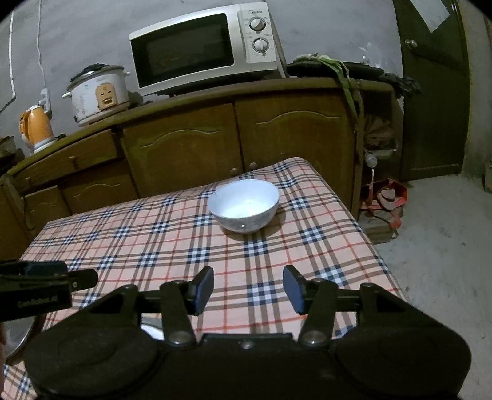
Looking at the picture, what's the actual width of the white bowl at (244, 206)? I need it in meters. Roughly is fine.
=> Best guess: 0.13 m.
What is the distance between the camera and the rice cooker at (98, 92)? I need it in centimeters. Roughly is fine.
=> I'd estimate 67 cm.
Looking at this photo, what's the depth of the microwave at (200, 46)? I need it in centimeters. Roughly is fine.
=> The depth is 56 cm.
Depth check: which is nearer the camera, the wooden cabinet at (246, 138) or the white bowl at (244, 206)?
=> The white bowl is nearer the lens.
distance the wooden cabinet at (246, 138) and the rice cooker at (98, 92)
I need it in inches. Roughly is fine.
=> Around 26 in, point to point.
